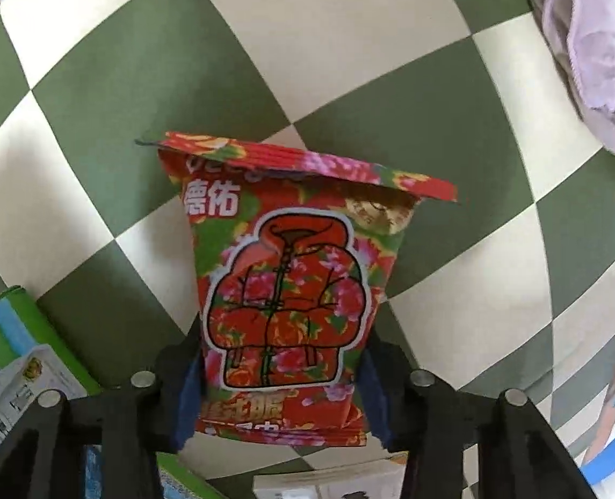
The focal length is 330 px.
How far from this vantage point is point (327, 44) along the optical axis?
10.8 centimetres

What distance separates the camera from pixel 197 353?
0.092 meters

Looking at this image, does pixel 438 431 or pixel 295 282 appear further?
pixel 295 282

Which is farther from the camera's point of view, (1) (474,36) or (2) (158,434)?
(1) (474,36)

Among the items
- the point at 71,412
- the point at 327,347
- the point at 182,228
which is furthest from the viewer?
the point at 182,228

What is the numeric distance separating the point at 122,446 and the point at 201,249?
2.11 inches

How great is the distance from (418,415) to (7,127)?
20.7 cm

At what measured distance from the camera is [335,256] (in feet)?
0.289

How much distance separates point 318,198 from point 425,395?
5.8 centimetres

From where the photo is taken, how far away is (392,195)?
84 mm

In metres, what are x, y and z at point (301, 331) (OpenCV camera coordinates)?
(-0.002, 0.024, 0.094)

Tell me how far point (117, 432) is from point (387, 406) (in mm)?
64

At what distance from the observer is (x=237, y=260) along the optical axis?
86mm

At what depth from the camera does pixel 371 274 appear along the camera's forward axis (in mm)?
90

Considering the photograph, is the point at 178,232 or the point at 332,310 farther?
the point at 178,232

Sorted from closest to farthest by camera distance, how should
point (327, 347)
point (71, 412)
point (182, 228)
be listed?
point (71, 412)
point (327, 347)
point (182, 228)

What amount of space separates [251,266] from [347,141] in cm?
6.5

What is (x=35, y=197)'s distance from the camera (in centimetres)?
11.8

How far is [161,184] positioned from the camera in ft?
0.399

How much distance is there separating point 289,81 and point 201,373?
0.107 m

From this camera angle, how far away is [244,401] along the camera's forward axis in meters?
0.097

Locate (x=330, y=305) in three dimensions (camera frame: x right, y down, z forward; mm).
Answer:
(7, 16, 93)

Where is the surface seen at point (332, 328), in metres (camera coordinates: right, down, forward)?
(0.008, 0.023, 0.095)
